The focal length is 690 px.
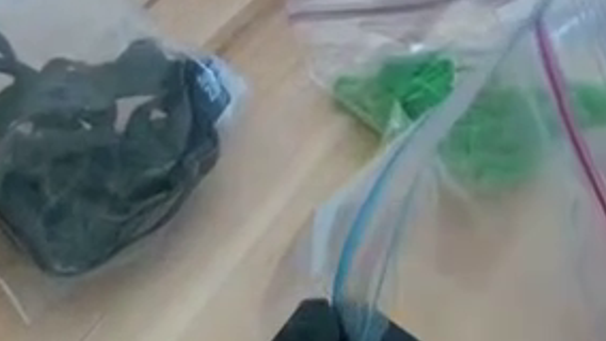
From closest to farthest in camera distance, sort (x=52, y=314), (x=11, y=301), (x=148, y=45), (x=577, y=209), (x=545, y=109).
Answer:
(x=11, y=301) < (x=52, y=314) < (x=148, y=45) < (x=577, y=209) < (x=545, y=109)

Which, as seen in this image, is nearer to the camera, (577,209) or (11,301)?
(11,301)

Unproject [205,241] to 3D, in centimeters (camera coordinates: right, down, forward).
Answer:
(-4.0, 3.0, 28.1)

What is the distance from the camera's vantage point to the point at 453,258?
11.33 inches

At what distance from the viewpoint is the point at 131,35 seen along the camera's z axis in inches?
11.27

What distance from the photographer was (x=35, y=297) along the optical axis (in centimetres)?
24.0

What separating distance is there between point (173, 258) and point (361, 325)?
0.626 ft

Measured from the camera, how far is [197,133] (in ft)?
0.876

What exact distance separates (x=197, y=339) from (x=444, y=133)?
0.473ft

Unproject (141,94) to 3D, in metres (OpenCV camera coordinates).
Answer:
(-0.062, -0.029, 0.264)

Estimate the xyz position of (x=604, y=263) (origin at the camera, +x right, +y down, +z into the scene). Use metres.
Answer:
(0.125, 0.039, 0.294)

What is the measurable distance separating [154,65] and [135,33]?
2.4 cm

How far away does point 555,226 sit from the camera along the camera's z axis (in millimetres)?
303

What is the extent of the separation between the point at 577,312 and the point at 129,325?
6.94 inches

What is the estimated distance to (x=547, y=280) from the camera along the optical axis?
0.286 metres

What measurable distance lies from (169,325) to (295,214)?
72 mm

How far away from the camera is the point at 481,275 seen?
0.284 metres

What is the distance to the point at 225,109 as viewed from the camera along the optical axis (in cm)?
27.6

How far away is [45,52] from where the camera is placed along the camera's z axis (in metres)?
0.274

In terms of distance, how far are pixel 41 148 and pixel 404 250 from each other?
0.148 meters

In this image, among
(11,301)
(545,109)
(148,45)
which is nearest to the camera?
(11,301)

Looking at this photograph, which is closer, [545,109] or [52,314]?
[52,314]

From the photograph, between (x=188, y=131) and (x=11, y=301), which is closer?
(x=11, y=301)
